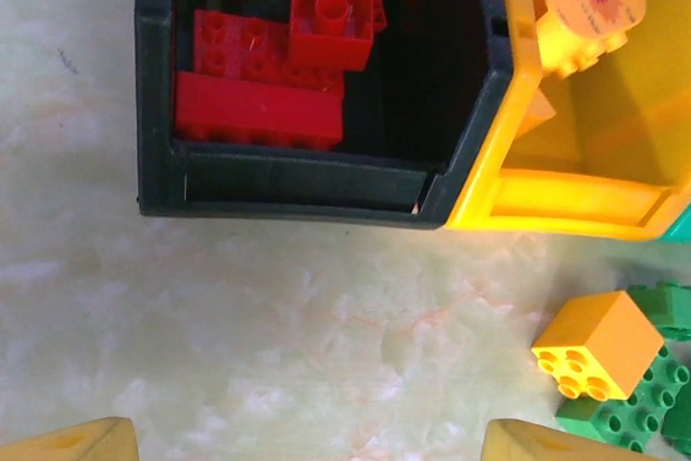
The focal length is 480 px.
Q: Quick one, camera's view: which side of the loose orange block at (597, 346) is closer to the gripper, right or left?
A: left
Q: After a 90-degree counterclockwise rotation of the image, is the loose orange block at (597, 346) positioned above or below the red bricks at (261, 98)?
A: above
